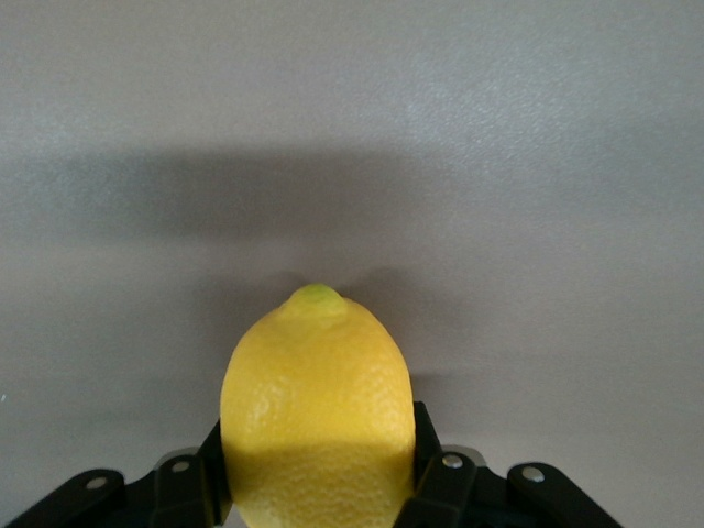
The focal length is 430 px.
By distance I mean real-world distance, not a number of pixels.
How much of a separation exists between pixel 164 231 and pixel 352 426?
0.10 meters

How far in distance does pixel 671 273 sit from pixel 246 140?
163mm

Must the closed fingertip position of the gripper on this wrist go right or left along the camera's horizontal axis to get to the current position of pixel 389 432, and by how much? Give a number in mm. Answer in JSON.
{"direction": "right", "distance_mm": 20}

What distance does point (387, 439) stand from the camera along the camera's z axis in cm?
11.4

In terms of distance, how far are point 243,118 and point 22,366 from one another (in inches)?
5.33

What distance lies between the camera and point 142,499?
10.6 cm

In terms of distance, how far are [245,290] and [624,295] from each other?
5.64 inches

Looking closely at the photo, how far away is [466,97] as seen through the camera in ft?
0.47

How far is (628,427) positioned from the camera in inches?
6.85

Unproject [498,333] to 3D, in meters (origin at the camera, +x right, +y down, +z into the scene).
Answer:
(0.056, 0.026, 0.164)

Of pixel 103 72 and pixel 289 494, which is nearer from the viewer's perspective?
pixel 289 494

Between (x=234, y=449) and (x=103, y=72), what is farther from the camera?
(x=103, y=72)

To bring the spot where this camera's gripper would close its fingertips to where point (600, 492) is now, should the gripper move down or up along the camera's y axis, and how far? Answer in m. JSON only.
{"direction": "down", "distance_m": 0.038}

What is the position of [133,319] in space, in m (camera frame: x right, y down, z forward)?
(-0.086, 0.021, 0.165)

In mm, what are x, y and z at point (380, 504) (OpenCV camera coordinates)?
(7, 64, 113)

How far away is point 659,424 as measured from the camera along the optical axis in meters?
0.17

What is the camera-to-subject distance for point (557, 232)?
6.06 inches

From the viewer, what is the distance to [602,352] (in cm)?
16.6

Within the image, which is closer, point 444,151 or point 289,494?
point 289,494

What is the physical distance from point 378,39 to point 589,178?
0.286ft

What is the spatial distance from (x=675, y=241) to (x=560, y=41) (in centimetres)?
8.3

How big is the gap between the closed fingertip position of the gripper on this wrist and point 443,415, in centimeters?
4.8

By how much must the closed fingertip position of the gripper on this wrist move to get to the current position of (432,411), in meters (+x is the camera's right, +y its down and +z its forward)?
(0.043, 0.000, 0.010)

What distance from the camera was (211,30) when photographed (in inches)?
5.46

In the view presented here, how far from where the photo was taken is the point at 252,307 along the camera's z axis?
0.16 meters
